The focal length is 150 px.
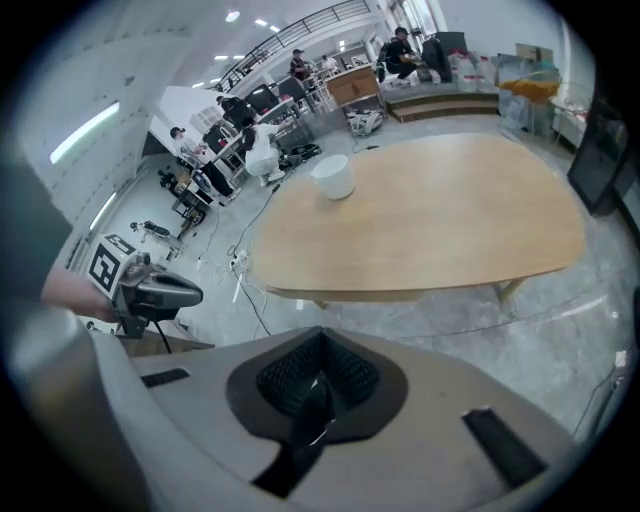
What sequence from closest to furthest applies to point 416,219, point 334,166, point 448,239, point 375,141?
point 448,239 → point 416,219 → point 334,166 → point 375,141

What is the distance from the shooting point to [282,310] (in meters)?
0.943

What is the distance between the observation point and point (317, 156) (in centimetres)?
197.4

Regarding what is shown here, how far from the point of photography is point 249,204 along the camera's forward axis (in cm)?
220.5

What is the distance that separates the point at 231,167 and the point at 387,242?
444.6 centimetres

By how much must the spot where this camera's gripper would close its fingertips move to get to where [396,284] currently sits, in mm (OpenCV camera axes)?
(156, 18, 166)

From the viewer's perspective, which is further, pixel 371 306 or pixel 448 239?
pixel 371 306

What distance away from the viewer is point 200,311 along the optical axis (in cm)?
145.4

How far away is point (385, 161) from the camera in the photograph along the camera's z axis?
18.37 inches

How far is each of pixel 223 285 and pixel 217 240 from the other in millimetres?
1080

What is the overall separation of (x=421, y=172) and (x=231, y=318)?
1.577 m

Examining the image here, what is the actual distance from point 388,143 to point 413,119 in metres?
0.720

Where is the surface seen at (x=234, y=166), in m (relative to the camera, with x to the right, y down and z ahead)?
(-2.219, -2.130, 3.359)

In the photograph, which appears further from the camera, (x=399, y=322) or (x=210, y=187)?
(x=210, y=187)

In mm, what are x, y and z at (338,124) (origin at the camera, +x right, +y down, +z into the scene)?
(338, -2237, 2278)

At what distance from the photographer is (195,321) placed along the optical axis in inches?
55.86

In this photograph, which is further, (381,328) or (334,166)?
(381,328)

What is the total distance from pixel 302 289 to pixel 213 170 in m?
3.535

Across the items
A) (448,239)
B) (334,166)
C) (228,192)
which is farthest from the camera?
(228,192)

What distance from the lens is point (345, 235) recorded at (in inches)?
15.29

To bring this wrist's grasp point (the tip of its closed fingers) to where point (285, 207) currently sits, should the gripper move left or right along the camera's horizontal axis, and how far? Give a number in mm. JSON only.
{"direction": "left", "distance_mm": 133}

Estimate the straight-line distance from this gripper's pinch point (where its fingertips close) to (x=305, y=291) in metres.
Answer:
0.272

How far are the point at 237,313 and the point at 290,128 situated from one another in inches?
127.54

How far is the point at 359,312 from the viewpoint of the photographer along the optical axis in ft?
2.355

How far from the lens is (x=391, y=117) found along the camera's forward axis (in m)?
1.742

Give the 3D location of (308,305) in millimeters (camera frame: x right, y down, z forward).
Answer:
(-68, 343, 873)

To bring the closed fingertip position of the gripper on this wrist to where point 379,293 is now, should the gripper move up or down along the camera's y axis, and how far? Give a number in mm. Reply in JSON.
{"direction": "down", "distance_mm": 40}
